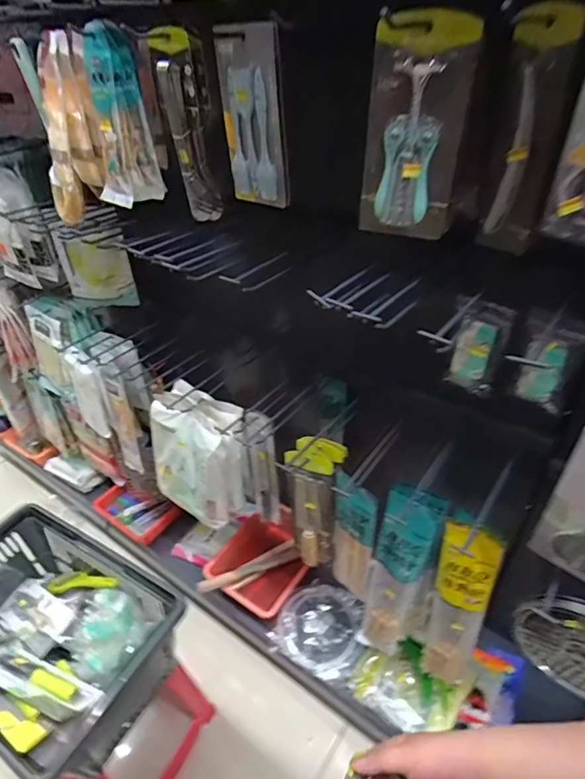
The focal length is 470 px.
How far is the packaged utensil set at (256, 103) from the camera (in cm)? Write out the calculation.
Edges: (244, 23), (258, 204)
Real size ≈ 26.5 cm
Size in pixels = √((258 - 244)² + (204 - 23)²) = 182 px
Depth = focal length · real size / size in pixels = 470 · 26.5 / 182 = 68.4 cm
